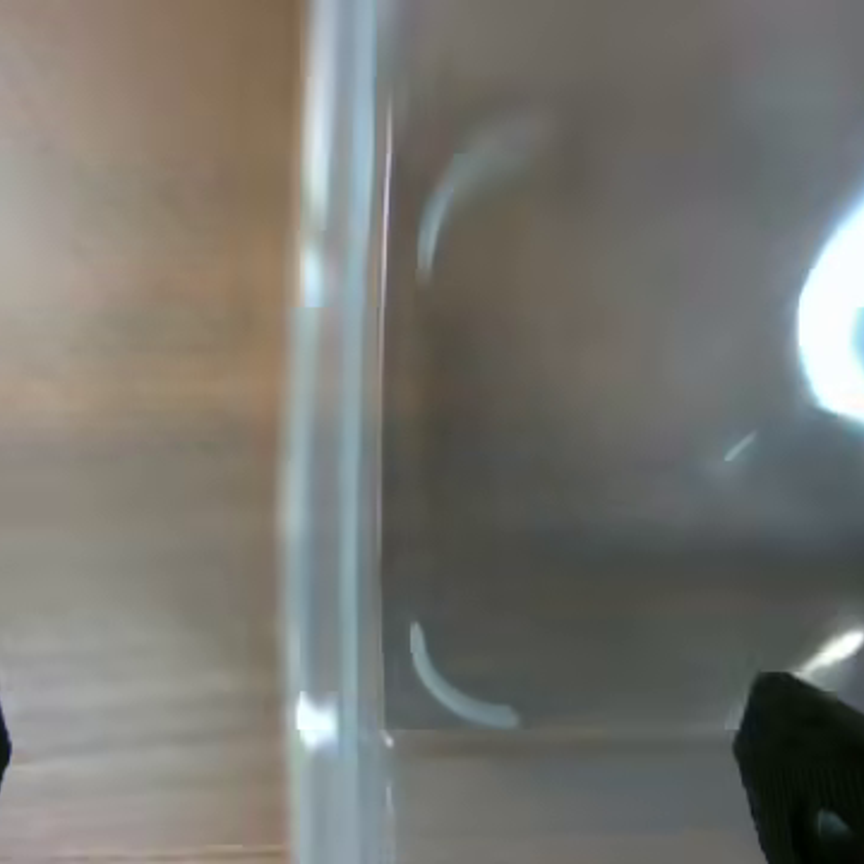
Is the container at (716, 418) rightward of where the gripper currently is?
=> yes
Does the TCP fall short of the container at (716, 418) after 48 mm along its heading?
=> yes
